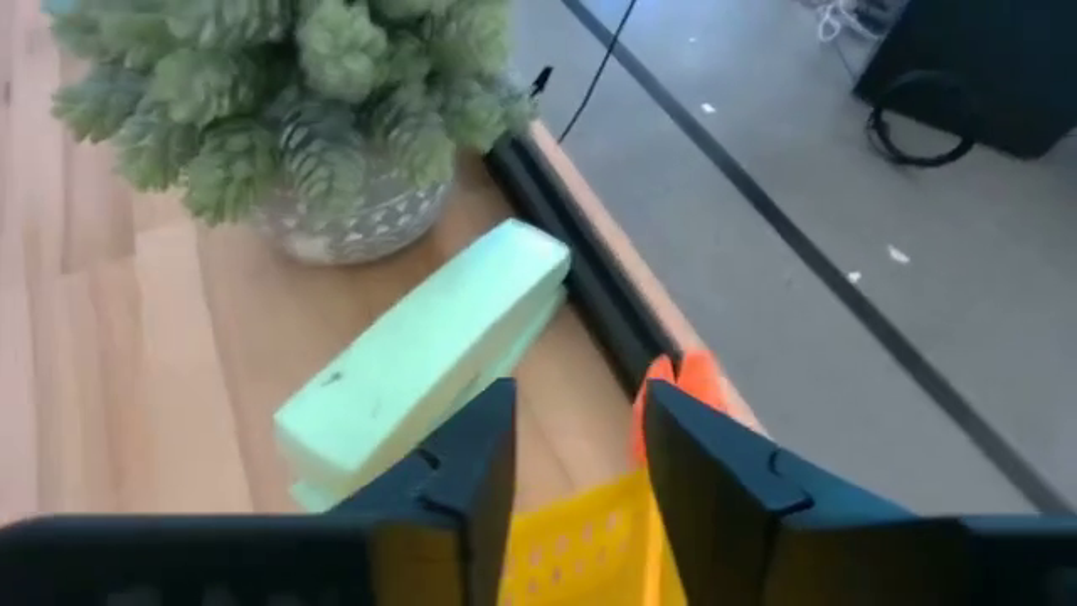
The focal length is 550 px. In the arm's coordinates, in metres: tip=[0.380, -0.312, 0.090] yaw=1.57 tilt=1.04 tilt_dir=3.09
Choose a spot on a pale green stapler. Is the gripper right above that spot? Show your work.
Pale green stapler: pixel (446, 342)
Where the gripper would land: (544, 528)
Error right in the image ≈ -0.033 m
Error up in the image ≈ 0.036 m
Image right, in the arm's axes = (cos(yaw), sin(yaw)) = (cos(1.57), sin(1.57)) = (0.001, 1.000)
Image up, in the arm's axes = (-sin(yaw), cos(yaw)) = (-1.000, 0.001)
Move = error right × image right + error up × image up = -0.033 × (0.001, 1.000) + 0.036 × (-1.000, 0.001) = (-0.036, -0.033) m
New position = tip + move = (0.380, -0.312) + (-0.036, -0.033) = (0.344, -0.345) m
Distance to move = √((-0.036)² + (-0.033)²) = 0.049 m
Lined up (within 0.02 m)? 0.049 ≥ 0.02, so no
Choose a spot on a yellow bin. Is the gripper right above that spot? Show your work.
Yellow bin: pixel (589, 556)
Where the gripper would land: (544, 528)
Error right in the image ≈ 0.007 m
Error up in the image ≈ -0.017 m
Image right, in the arm's axes = (cos(yaw), sin(yaw)) = (cos(1.57), sin(1.57)) = (0.001, 1.000)
Image up, in the arm's axes = (-sin(yaw), cos(yaw)) = (-1.000, 0.001)
Move = error right × image right + error up × image up = 0.007 × (0.001, 1.000) + (-0.017) × (-1.000, 0.001) = (0.017, 0.007) m
New position = tip + move = (0.380, -0.312) + (0.017, 0.007) = (0.397, -0.305) m
Distance to move = √(0.017² + 0.007²) = 0.018 m
Lined up (within 0.02 m)? 0.018 < 0.02, so yes
